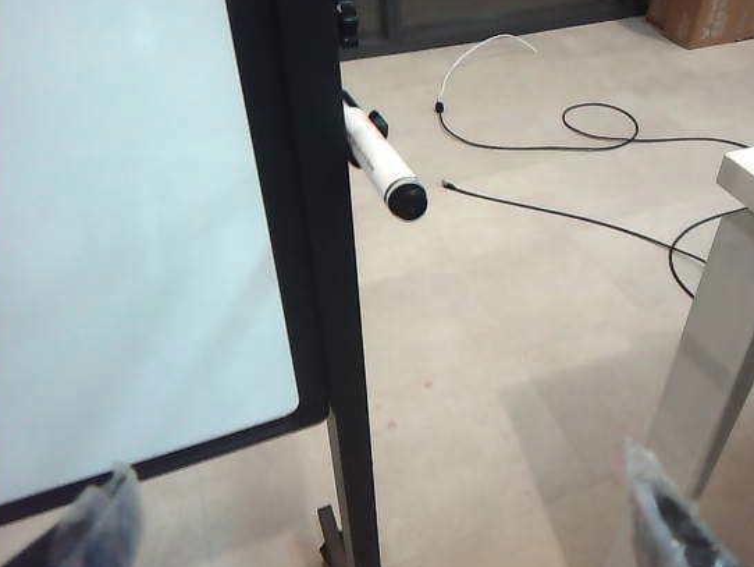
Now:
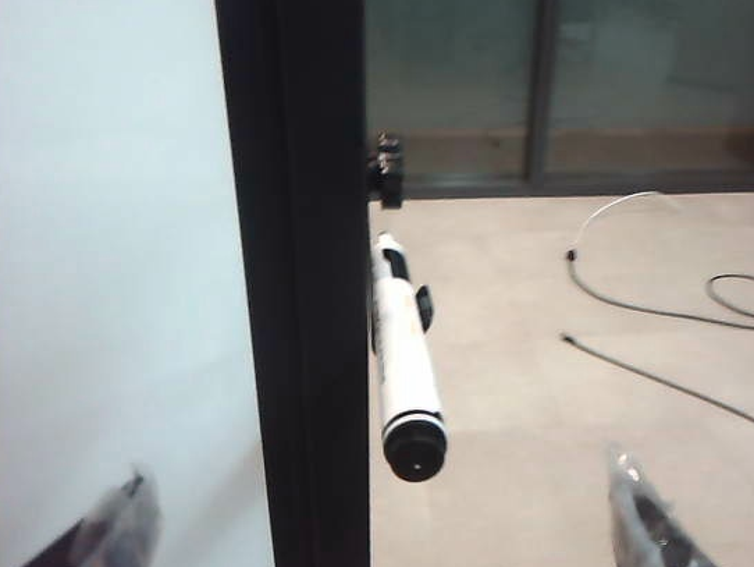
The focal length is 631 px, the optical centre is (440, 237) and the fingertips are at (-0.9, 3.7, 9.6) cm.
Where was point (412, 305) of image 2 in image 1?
[371, 123]
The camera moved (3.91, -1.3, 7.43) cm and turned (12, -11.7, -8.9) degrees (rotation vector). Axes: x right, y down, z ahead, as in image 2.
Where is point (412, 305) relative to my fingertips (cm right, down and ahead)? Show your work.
Same point in image 1: (371, 123)
Lens distortion: small
Corrected for the turn = (371, 123) rotated by (-12, 11.7, 8.9) degrees = (508, 257)
Shift in x = 508 - 412 = 96 px
Pixels from centre = 508 - 440 = 68 px
Depth = (focal length * move right - pixels from centre * move ahead) / shift = (631 * 3.91 - 68 * 7.43) / 96 = (2467.21 - 505.24) / 96 = 1961.97 / 96 = 20.4 cm
Right of the camera = (x - centre x) * depth / focal length = (412 - 440) * 20.4 / 631 = -0.9 cm
Down from the camera = (y - centre y) * depth / focal length = (305 - 237) * 20.4 / 631 = 2.2 cm
From the fingertips = (right, down, depth) - fingertips = (-0.9, 2.2, 20.4) - (-0.9, 3.7, 9.6) = (0.0, -1.5, 10.8) cm
Between the fingers? no
